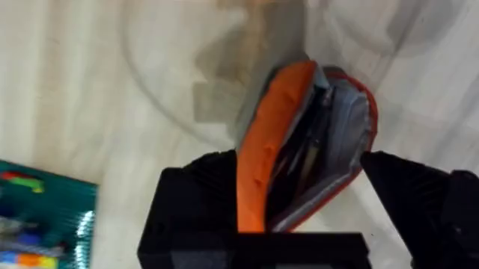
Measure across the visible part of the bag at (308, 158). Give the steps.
Physical size: about 11.3 cm
Edges: (247, 131), (353, 178)
Size in pixels = sqrt((353 - 247)^2 + (178 - 131)^2) = 116 px
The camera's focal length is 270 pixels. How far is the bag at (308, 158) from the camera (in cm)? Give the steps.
Depth = focal length * physical size / size in pixels = 270 * 11.3 / 116 = 26.3 cm
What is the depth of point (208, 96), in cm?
31.3
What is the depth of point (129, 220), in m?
0.373
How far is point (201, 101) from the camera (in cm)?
31.5
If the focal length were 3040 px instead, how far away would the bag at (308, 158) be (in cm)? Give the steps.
Depth = focal length * physical size / size in pixels = 3040 * 11.3 / 116 = 296.1 cm
